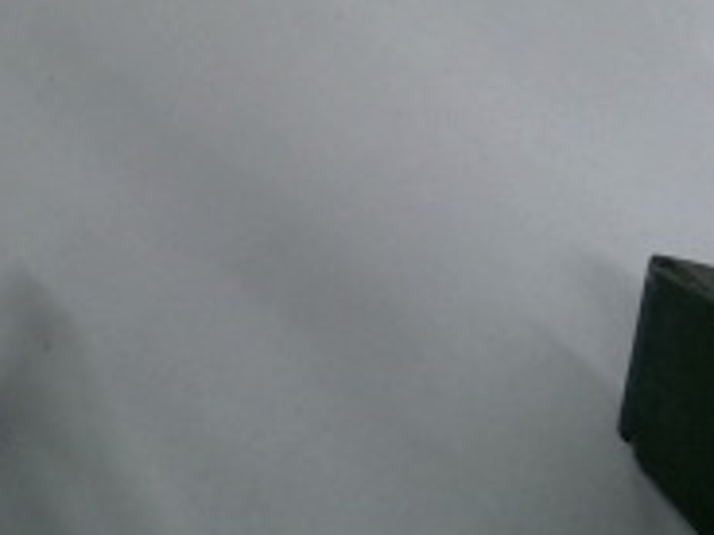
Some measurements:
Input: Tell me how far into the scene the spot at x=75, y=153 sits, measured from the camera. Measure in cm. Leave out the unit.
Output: 10.5
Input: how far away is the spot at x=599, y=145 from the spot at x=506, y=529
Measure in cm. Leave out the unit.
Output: 5.6
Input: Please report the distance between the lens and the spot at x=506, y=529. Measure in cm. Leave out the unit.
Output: 9.2
